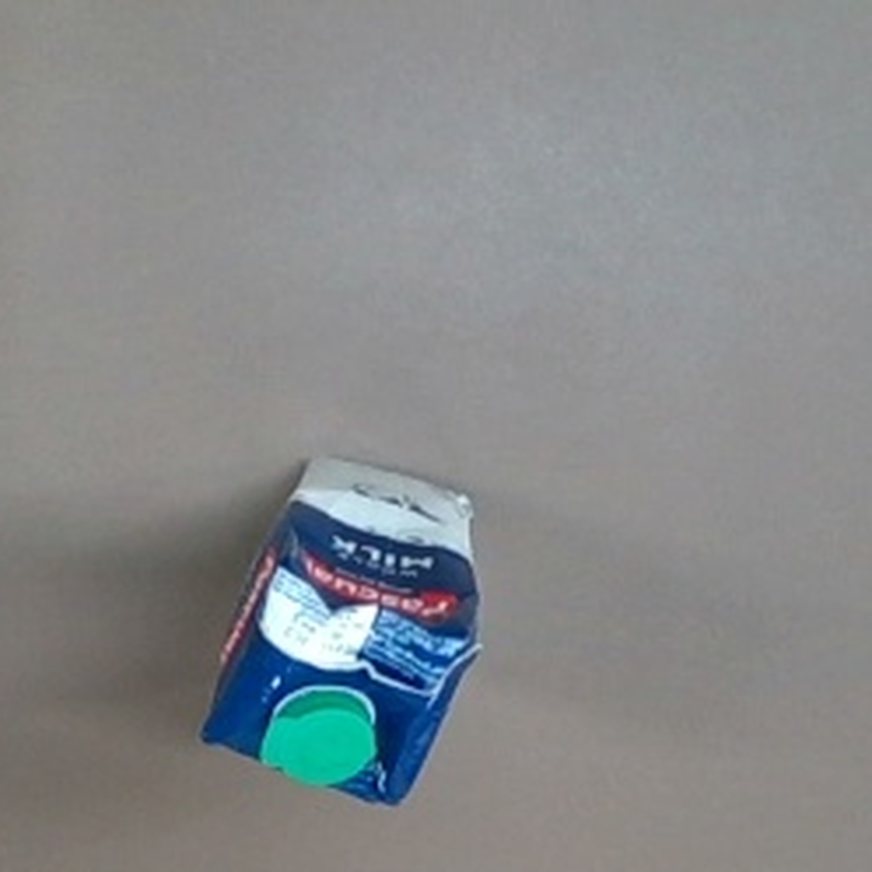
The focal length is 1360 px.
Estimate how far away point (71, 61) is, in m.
0.567
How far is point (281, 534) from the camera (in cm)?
46.0
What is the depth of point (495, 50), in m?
0.570
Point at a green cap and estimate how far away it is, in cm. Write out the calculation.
Position in the image: (323, 726)
Edges: (274, 718), (374, 751)
Apparent span = √((374 − 274)² + (751 − 718)²) = 105 px
True span ≈ 3.2 cm
Distance = focal length × true span ÷ apparent span = 1360 × 3.2 ÷ 105 = 41.4 cm
